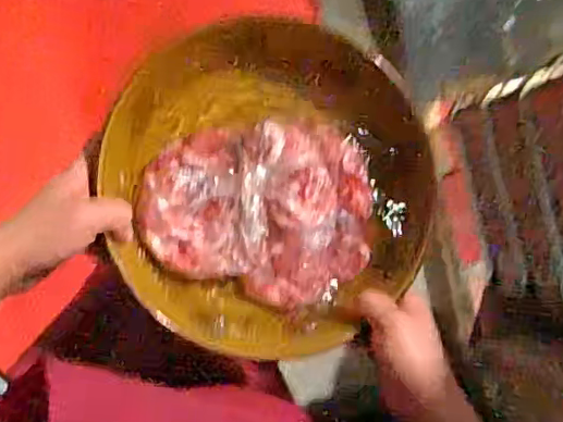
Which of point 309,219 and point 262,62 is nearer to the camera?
point 309,219

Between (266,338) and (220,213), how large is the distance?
0.11 meters

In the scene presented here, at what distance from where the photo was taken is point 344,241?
0.50 metres

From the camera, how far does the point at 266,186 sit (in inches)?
18.92

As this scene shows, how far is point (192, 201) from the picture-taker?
0.48m

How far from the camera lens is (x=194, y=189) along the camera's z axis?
484 mm

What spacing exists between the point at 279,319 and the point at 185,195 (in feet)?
0.41

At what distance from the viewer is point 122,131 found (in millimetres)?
476

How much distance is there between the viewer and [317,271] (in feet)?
1.64

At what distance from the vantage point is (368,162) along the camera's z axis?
504 millimetres

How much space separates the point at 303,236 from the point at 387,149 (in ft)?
0.34

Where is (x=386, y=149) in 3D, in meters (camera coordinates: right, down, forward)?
(0.085, -0.050, 0.507)

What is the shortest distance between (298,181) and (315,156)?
0.03 m

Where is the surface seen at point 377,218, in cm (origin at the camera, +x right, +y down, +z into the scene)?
(7.7, 0.6, 50.1)

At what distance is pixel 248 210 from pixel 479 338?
0.632ft

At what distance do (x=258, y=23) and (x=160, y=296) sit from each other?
23.7 cm

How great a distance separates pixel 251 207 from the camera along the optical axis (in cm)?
48.2

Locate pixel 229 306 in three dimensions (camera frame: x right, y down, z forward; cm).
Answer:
(-4.2, 7.6, 49.2)

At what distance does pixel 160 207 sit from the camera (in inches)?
18.88
